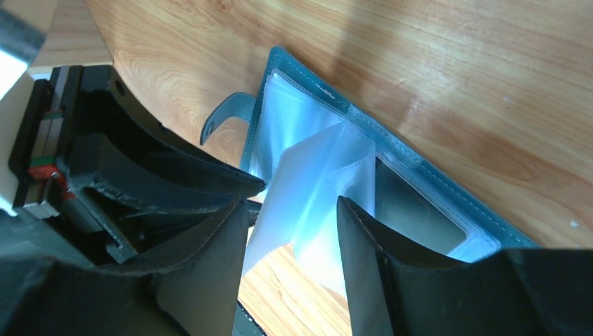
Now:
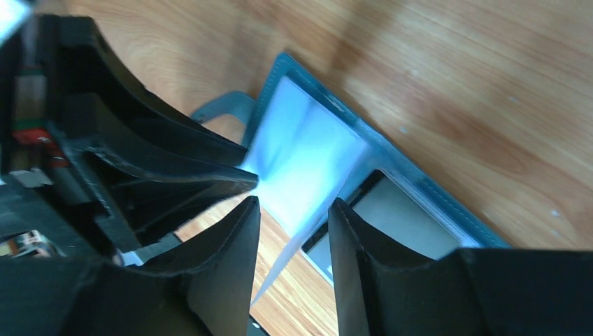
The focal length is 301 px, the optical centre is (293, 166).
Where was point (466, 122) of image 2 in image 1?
[464, 128]
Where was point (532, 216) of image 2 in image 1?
[549, 228]
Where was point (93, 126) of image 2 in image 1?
moved
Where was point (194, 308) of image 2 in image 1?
on the gripper
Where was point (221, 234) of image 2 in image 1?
on the gripper
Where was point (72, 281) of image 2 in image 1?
on the gripper
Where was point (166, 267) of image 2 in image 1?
on the gripper
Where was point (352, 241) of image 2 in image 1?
on the gripper
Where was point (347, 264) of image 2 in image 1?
on the gripper
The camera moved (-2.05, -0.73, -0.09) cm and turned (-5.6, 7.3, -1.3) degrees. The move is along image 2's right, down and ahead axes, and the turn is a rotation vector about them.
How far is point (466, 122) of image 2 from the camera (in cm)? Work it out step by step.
Same point in image 1: (464, 128)
Lens distortion: small
With the camera's turn undone = (464, 128) rotated by (5.6, -7.3, 1.3) degrees = (420, 104)
Shift in x = 420 − 466 = -46 px
Pixels from centre = 420 − 293 = 127 px
Depth = (focal length × move right − pixels from centre × move ahead) ÷ shift = (301 × (-2.05) − 127 × (-0.09)) ÷ (-46) = (-617.05 − (-11.43)) ÷ (-46) = -605.62 ÷ (-46) = 13.2 cm
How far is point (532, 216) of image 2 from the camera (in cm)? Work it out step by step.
Same point in image 1: (549, 228)
Lens distortion: small
With the camera's turn undone = (549, 228) rotated by (5.6, -7.3, 1.3) degrees = (485, 198)
Shift in x = 485 − 532 = -47 px
Pixels from centre = 485 − 293 = 192 px
Depth = (focal length × move right − pixels from centre × move ahead) ÷ shift = (301 × (-2.05) − 192 × (-0.09)) ÷ (-47) = (-617.05 − (-17.28)) ÷ (-47) = -599.77 ÷ (-47) = 12.8 cm
